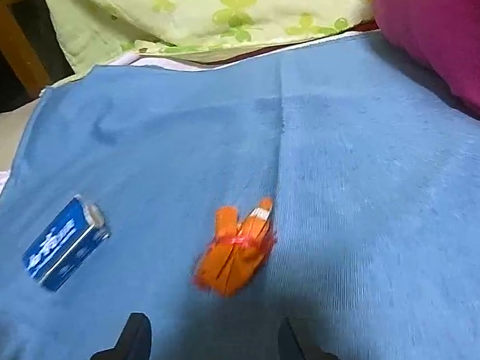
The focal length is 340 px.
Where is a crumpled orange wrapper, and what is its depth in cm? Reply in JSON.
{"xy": [234, 253], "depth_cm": 20.2}
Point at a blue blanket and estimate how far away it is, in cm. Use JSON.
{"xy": [402, 199], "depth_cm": 20.1}
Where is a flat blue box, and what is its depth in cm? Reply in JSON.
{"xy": [67, 243], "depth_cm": 28.6}
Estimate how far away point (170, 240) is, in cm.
26.8
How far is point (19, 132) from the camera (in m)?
0.691
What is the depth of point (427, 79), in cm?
29.6
